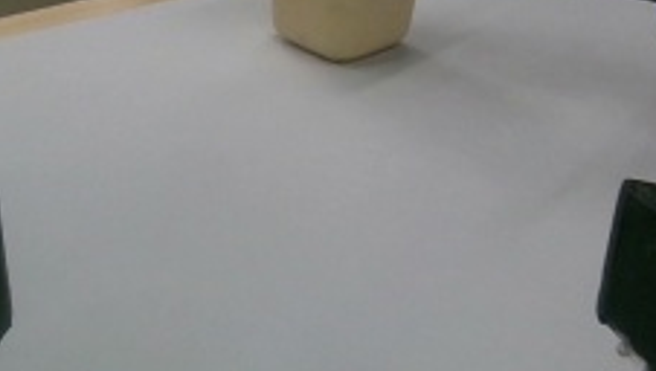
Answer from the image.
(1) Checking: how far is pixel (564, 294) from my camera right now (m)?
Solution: 0.270 m
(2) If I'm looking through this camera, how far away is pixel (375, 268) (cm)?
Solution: 27.0 cm
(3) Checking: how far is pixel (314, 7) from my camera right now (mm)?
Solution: 422 mm
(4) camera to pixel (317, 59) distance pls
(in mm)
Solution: 446 mm
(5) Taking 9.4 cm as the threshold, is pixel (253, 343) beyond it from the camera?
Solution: yes
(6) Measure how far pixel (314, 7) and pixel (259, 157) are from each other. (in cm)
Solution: 14.1 cm
